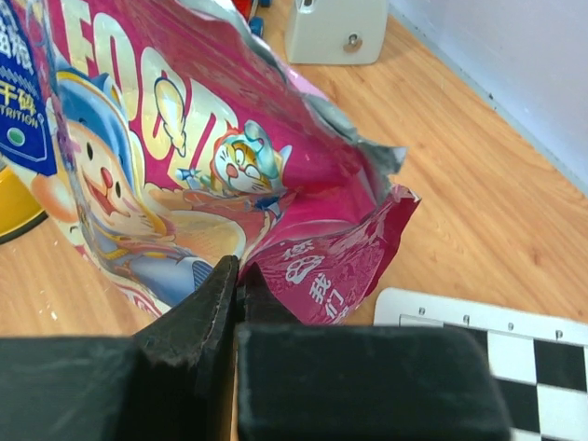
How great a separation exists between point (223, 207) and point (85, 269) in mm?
279

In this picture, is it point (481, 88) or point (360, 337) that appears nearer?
point (360, 337)

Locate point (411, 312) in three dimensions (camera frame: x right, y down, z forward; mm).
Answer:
(101, 80, 359)

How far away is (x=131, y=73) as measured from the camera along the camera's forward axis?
0.422 ft

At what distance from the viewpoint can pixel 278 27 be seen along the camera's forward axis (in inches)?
19.35

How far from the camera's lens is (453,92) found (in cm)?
46.4

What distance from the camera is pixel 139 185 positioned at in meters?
0.142

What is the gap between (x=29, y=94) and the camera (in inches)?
8.19

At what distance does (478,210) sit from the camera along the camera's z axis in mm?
405

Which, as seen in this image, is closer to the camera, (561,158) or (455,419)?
(455,419)

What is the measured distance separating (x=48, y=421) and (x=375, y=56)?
49.2cm

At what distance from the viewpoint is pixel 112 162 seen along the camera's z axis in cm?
14.7

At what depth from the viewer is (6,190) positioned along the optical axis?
13.57 inches

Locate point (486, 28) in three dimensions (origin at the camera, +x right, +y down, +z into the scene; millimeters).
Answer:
(204, -205, 443)

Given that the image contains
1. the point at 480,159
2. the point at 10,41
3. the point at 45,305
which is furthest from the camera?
the point at 480,159

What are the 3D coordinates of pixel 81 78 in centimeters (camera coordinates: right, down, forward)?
(-7.7, -5.2, 13.8)

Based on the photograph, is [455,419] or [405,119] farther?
[405,119]

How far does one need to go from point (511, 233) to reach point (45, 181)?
0.398 meters

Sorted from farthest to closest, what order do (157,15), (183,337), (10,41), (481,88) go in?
(481,88) → (10,41) → (157,15) → (183,337)

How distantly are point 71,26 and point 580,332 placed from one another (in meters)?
0.424

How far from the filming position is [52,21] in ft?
0.427

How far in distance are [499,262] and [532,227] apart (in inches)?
2.08

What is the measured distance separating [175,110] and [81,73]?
0.042 m
